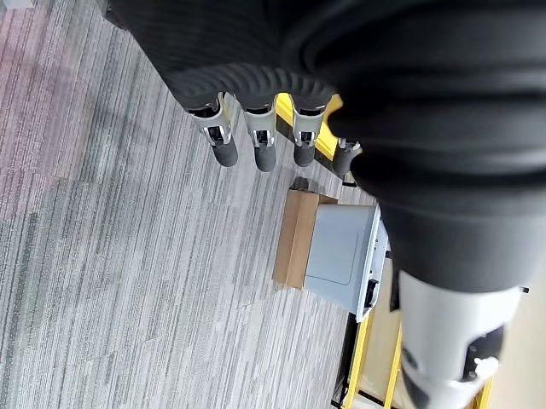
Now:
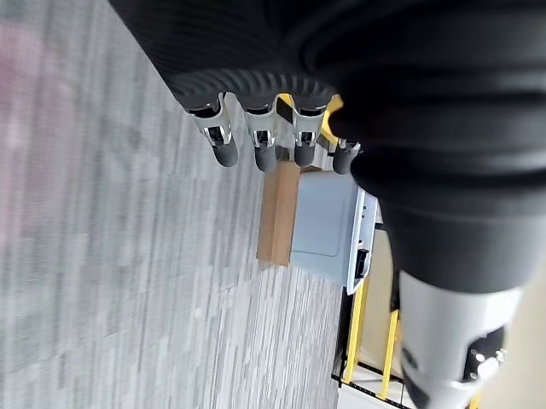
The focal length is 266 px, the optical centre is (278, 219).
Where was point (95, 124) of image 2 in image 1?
[161, 164]
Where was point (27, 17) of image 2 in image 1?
[124, 83]
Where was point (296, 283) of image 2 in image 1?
[305, 305]
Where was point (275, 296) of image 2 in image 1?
[286, 316]
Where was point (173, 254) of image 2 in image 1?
[205, 272]
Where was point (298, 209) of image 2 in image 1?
[314, 237]
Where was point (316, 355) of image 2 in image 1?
[318, 379]
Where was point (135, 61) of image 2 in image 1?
hidden
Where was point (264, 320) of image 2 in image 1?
[273, 339]
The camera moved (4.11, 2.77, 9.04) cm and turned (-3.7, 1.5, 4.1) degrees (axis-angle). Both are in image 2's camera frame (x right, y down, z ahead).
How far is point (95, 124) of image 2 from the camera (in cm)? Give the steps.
Match in image 1: (161, 164)
Lens distortion: small
Corrected for the turn = (161, 164) rotated by (3.7, -1.5, -4.1) degrees = (146, 154)
Parallax in x = 146 - 95 = 51 px
Pixels from centre = 146 - 278 = -132 px
Depth = (focal length * move right - pixels from centre * move ahead) / parallax = (266 * 4.11 - (-132) * 9.04) / 51 = (1093.26 - (-1193.28)) / 51 = 2286.54 / 51 = 44.8 cm
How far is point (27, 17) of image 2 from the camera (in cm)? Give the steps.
Match in image 1: (124, 83)
Lens distortion: too large to triangulate
Depth by eye ~ 34.9 cm
